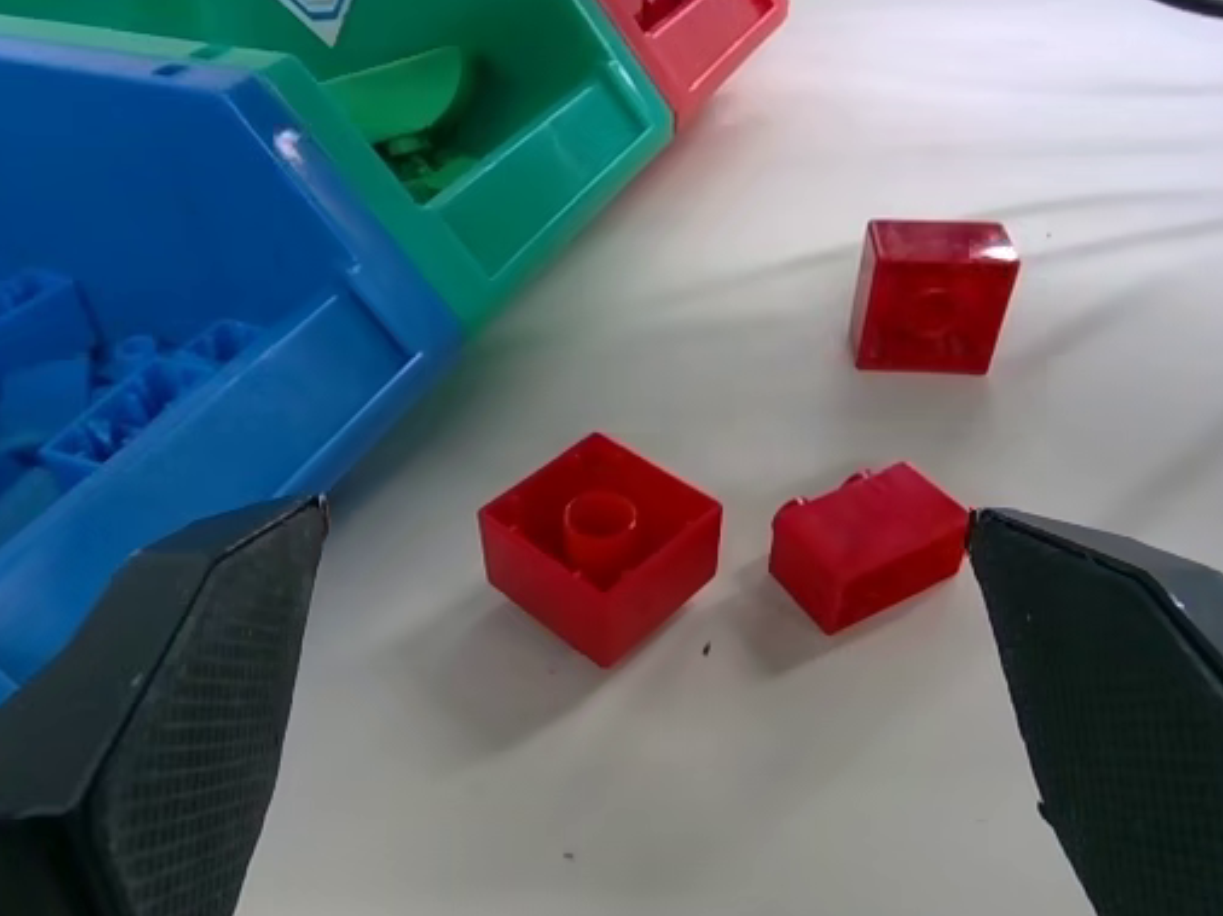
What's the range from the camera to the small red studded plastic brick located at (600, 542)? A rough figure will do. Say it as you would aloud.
Seventeen centimetres.
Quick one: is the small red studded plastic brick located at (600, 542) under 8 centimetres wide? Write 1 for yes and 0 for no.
1
